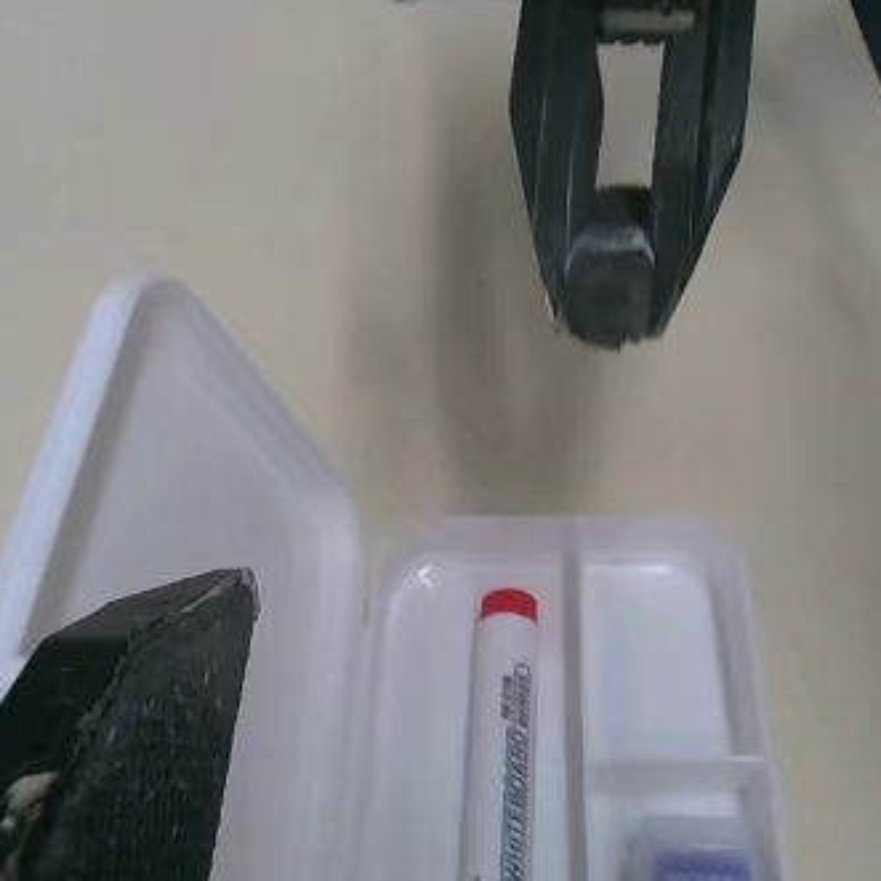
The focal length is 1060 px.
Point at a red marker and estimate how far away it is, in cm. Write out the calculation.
Position in the image: (493, 866)
Opposite edges: (460, 864), (529, 866)
Span in pixels = √((529 - 460)² + (866 - 864)²) = 69 px
Physical span ≈ 1.3 cm
Distance = focal length × physical span / span in pixels = 1060 × 1.3 / 69 = 20.0 cm
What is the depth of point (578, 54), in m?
0.169
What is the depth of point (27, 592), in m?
0.135
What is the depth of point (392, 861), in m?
0.204
